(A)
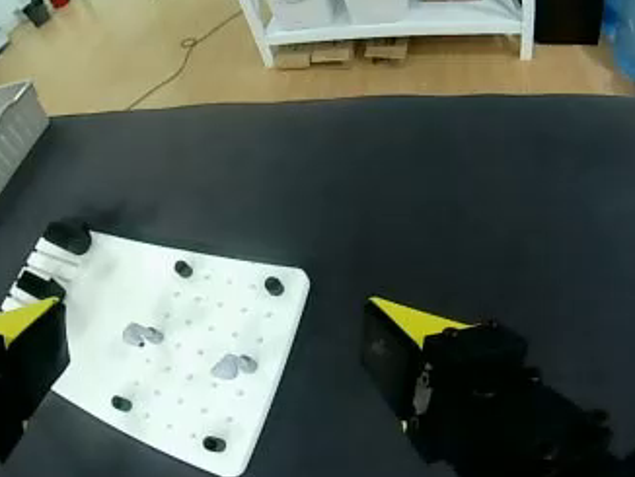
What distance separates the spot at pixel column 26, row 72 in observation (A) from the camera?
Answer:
~250.5 cm.
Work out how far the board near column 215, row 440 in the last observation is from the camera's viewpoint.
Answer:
~24.2 cm.
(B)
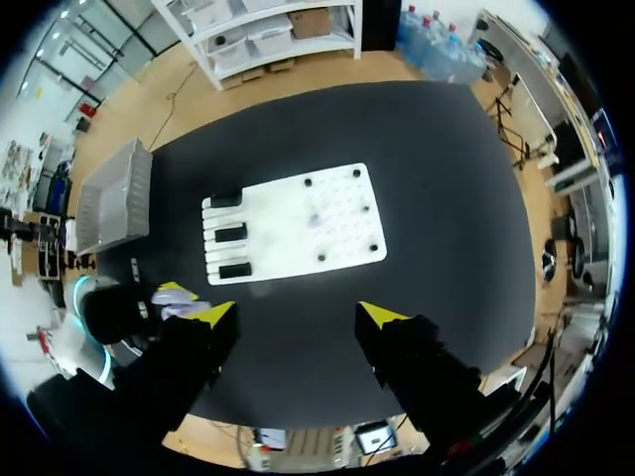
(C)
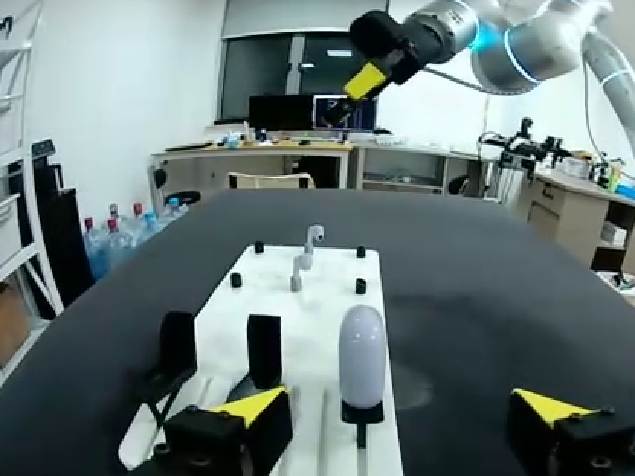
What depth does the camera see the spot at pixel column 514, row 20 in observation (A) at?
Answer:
~132.5 cm.
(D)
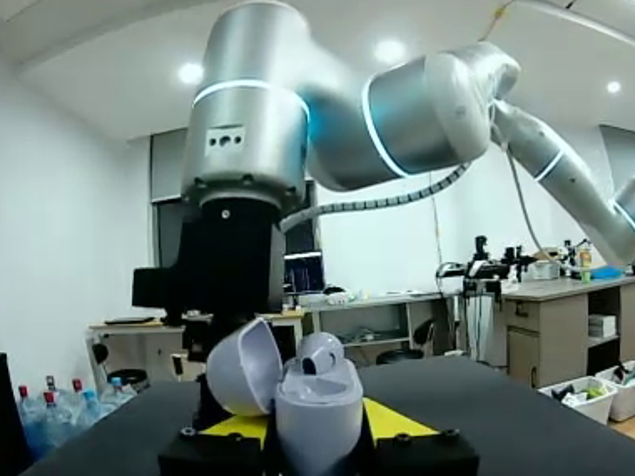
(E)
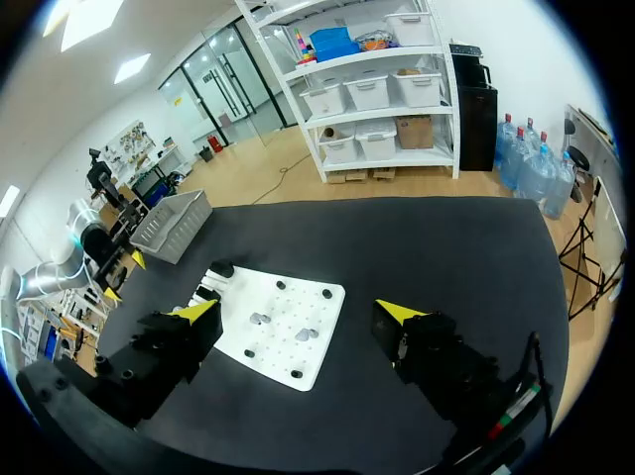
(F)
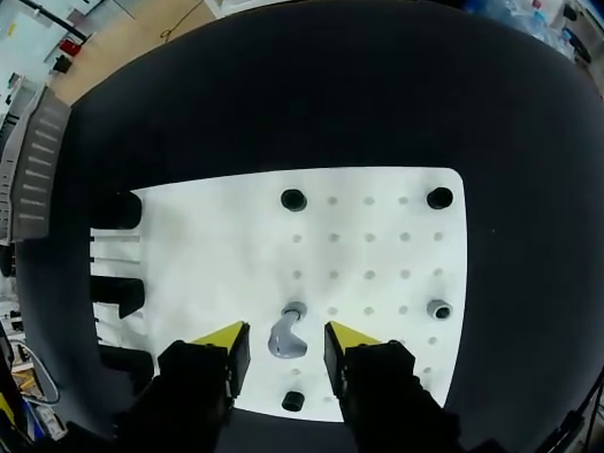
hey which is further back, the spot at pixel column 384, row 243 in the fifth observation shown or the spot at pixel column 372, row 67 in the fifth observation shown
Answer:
The spot at pixel column 372, row 67 in the fifth observation shown.
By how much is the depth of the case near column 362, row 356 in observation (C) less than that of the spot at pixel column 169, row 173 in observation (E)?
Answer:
359.3 cm.
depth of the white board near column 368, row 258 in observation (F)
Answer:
~12.6 cm.
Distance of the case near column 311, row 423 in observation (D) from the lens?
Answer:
~8.7 cm.
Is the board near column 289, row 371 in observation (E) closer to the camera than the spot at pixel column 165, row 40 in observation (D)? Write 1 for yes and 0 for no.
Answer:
1
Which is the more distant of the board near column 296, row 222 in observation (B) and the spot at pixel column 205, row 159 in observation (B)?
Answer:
The spot at pixel column 205, row 159 in observation (B).
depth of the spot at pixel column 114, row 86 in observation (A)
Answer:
~199.7 cm.
